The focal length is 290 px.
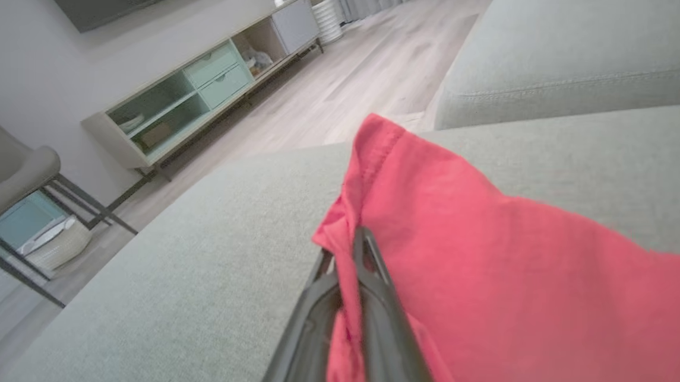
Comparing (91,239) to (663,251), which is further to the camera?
(91,239)

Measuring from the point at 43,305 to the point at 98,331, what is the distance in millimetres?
1563

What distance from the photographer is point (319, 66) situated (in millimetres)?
2553

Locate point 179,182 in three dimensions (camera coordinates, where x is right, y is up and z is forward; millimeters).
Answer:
(-955, 50, 1754)

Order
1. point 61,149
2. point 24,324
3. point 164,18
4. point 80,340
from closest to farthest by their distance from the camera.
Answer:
1. point 80,340
2. point 24,324
3. point 61,149
4. point 164,18

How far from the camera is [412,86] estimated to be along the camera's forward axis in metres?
1.409

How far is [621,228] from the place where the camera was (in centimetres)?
14.2

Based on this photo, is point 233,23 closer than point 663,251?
No

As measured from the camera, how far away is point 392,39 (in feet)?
7.363

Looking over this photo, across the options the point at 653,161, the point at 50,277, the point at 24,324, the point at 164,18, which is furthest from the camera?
the point at 164,18

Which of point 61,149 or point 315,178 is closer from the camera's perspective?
point 315,178

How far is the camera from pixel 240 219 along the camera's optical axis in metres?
0.321

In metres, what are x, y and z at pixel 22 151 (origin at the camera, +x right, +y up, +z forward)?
(-1.622, 0.205, 1.465)

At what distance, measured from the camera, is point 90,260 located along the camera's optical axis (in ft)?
4.616

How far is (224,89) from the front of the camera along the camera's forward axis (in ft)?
6.830

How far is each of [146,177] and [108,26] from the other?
0.939m

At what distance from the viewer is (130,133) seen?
1.707 meters

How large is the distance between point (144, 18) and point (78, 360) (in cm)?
241.2

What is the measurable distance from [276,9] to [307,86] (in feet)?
2.543

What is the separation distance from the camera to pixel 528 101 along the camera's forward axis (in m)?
0.379

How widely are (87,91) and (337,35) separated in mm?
2237

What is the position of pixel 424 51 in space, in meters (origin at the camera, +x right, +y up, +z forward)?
(0.486, 0.800, 1.727)

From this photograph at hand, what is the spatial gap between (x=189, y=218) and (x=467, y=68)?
0.468 m
